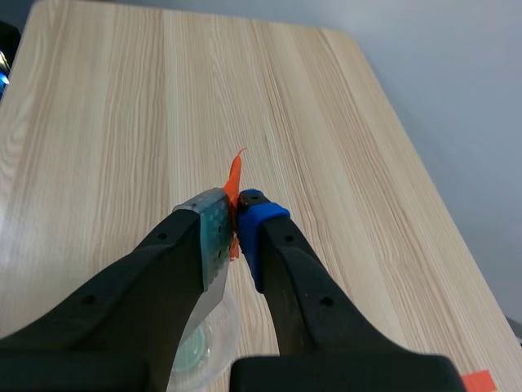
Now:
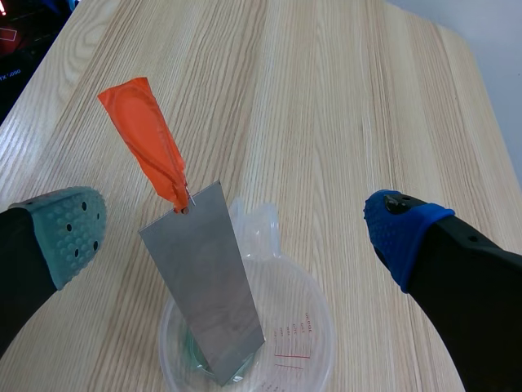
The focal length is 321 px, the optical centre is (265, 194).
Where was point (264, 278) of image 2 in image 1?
hidden
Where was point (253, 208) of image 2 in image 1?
hidden
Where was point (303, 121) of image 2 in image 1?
[214, 149]
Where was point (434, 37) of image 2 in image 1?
[319, 39]
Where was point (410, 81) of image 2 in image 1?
[303, 85]
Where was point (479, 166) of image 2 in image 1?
[376, 140]
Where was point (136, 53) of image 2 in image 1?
[59, 135]
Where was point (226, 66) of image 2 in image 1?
[138, 123]
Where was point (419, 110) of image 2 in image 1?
[315, 108]
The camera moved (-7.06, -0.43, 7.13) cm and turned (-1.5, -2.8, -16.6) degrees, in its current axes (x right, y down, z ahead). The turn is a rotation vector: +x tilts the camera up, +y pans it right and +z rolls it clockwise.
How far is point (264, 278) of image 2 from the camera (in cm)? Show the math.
In image 1: hidden, so can't triangulate
Depth by eye ≈ 21.4 cm
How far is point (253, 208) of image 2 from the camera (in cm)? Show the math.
In image 1: hidden, so can't triangulate
Depth by eye ≈ 29.6 cm
